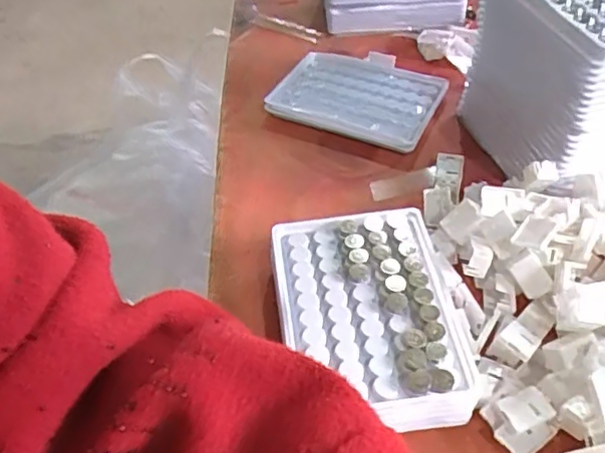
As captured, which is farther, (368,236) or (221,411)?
(368,236)

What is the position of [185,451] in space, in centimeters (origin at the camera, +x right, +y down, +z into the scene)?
(-4.6, 8.8, 23.8)

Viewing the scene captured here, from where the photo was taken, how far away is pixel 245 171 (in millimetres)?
464

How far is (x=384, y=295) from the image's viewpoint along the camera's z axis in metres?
0.345

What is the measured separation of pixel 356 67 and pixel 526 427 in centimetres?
33.1

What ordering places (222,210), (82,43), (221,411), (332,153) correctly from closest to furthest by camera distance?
1. (221,411)
2. (222,210)
3. (332,153)
4. (82,43)

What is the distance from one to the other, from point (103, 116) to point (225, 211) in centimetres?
111.7

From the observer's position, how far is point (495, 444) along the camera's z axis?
1.038 ft

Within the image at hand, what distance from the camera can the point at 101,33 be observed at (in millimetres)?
1553

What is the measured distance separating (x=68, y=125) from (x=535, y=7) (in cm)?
129.6

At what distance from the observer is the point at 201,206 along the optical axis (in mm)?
755

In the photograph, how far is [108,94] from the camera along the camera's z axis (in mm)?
1484

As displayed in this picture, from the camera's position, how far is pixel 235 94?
525 mm

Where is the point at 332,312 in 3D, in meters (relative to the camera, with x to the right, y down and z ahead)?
(0.017, 0.048, 0.341)

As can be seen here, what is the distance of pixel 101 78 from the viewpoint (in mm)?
1512

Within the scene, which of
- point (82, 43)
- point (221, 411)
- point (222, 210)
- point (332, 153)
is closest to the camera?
point (221, 411)

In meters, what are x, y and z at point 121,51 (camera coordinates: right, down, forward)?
(-0.455, -0.441, 1.528)

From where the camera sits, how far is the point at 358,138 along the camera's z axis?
0.479 metres

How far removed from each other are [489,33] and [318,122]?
0.467 feet

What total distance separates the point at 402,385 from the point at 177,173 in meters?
0.495

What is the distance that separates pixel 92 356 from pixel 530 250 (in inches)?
9.83

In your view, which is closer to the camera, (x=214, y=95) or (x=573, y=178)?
(x=573, y=178)

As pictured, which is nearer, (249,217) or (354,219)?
(354,219)
